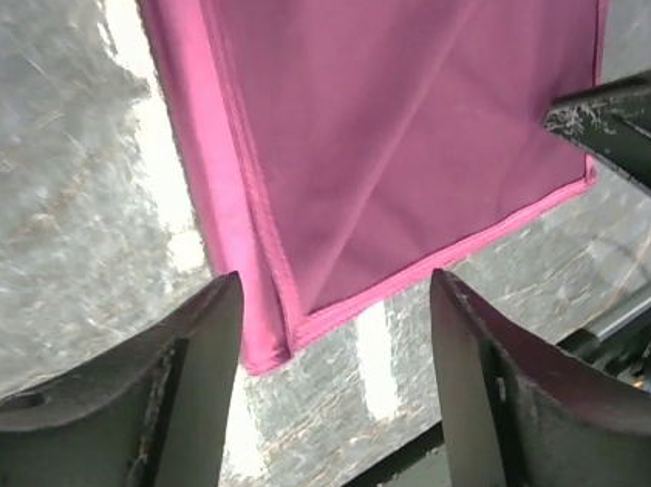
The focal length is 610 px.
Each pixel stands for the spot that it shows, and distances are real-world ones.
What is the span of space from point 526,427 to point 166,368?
5.1 cm

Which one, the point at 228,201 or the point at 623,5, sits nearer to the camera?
the point at 228,201

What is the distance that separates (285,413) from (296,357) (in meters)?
0.033

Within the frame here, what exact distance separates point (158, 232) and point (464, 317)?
143 millimetres

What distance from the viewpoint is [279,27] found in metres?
0.218

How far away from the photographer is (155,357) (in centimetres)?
9.4

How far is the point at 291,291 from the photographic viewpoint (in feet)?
0.900

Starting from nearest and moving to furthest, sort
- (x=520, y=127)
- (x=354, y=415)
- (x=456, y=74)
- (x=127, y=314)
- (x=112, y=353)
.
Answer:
1. (x=112, y=353)
2. (x=127, y=314)
3. (x=456, y=74)
4. (x=520, y=127)
5. (x=354, y=415)

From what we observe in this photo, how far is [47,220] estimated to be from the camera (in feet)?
0.664

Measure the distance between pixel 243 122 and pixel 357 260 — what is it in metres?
0.095

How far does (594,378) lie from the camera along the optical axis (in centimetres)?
8.8

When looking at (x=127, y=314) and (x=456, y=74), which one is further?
(x=456, y=74)

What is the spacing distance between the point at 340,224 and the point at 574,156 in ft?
0.554

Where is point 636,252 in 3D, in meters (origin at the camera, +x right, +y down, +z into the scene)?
(0.236, 0.007, 0.453)

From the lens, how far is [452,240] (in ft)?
1.060

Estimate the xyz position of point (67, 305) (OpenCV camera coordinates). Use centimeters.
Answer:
(-9.2, 2.2, 21.9)

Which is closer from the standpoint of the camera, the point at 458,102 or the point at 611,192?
the point at 458,102

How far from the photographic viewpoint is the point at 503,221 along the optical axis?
0.342 m

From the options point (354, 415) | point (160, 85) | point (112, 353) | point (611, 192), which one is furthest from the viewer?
point (611, 192)

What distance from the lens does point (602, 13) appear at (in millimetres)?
315

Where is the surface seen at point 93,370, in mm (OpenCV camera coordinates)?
(-34, 18, 90)

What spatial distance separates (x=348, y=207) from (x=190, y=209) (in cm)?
7.5

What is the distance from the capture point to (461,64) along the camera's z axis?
0.275m
